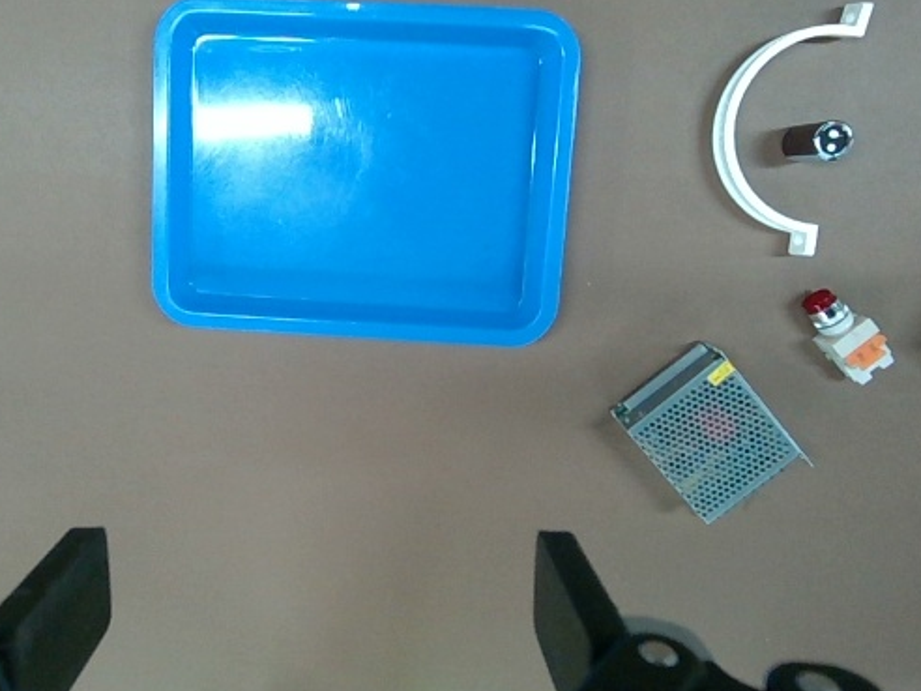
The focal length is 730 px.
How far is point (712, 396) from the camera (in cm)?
59.1
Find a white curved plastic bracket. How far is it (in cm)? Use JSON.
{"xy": [854, 21], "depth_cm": 55.4}
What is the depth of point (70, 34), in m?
0.599
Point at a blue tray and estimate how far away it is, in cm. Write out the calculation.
Position in the image: (364, 156)
Endpoints: (155, 157), (568, 180)
Apparent size = √((568 - 155)² + (180 - 157)²) = 414 px
Real size ≈ 33.4 cm
Depth = focal length × real size / apparent size = 730 × 33.4 / 414 = 58.9 cm
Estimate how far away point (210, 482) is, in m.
0.662
